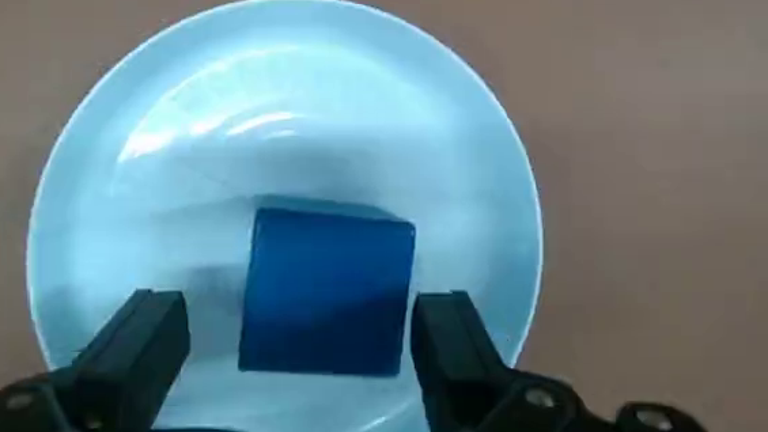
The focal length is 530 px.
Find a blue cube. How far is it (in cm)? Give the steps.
Location: (326, 287)
Opposite edges: (320, 374), (334, 213)
Size in pixels = sqrt((334 - 320)^2 + (374 - 213)^2) = 162 px
Real size ≈ 5.0 cm
Depth = focal length * real size / size in pixels = 530 * 5.0 / 162 = 16.4 cm
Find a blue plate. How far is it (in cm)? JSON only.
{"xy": [171, 135], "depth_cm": 19.8}
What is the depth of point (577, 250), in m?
0.230
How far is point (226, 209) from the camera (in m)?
0.202
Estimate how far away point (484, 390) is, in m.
0.100
